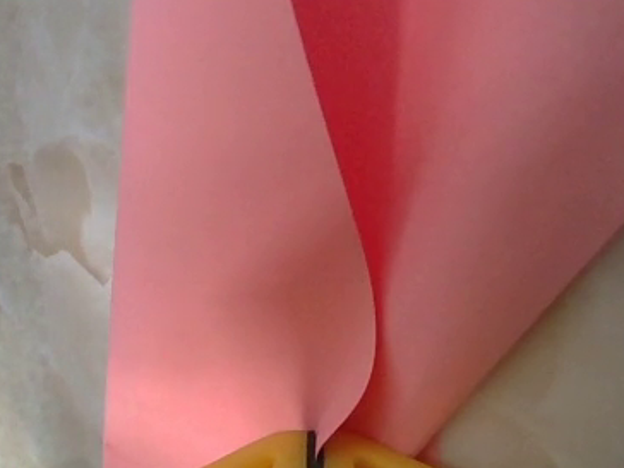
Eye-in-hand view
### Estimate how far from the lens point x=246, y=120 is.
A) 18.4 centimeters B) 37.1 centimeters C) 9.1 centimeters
C

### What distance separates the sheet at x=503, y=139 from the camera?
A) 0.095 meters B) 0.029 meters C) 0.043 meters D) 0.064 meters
D

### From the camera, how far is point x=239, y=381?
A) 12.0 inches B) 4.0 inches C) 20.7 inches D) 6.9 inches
B

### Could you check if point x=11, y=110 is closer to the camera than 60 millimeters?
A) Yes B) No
B

